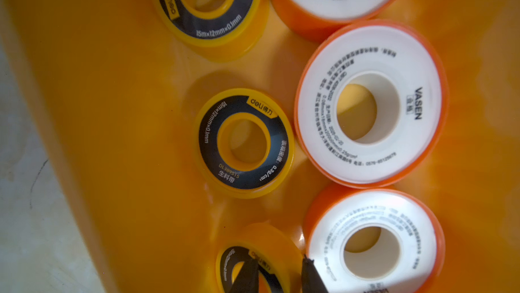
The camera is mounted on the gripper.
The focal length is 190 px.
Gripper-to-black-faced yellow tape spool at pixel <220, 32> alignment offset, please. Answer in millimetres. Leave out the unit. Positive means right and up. -26, +99
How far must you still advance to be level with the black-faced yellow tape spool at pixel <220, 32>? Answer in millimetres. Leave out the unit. 45
